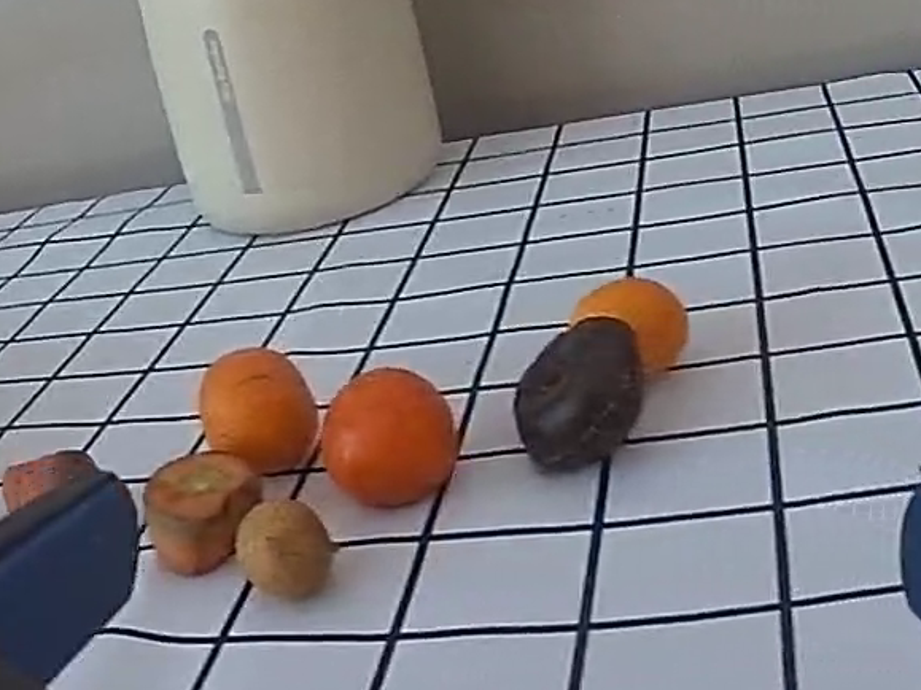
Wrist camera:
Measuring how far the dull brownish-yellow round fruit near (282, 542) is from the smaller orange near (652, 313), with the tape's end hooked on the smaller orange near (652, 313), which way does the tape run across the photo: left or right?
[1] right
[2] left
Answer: 2
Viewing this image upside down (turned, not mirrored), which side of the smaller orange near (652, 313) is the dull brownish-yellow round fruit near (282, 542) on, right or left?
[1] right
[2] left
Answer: 1
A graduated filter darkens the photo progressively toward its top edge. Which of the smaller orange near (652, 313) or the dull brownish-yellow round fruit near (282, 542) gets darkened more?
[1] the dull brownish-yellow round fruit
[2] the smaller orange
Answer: 2
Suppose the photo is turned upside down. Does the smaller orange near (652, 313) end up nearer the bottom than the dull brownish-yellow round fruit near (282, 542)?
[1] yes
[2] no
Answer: 1
